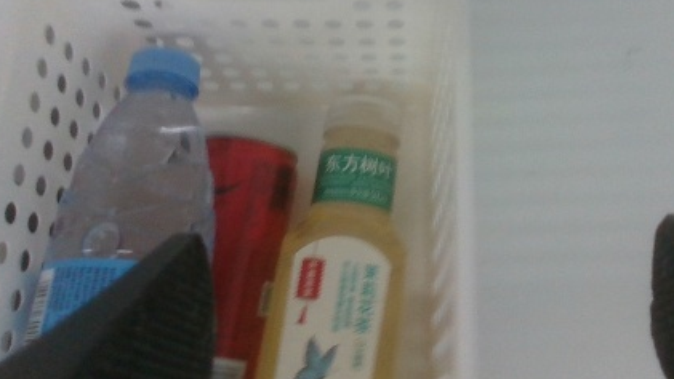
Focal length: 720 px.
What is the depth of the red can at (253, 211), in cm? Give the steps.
Physical size ≈ 9.9 cm
Edge pixels: (250, 139), (259, 342)
Apparent size = √((259 - 250)² + (342 - 139)²) = 203 px
Depth = focal length × physical size / apparent size = 720 × 9.9 / 203 = 35.1 cm
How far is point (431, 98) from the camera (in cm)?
40.6
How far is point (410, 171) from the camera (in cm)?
40.5
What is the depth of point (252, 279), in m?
0.321
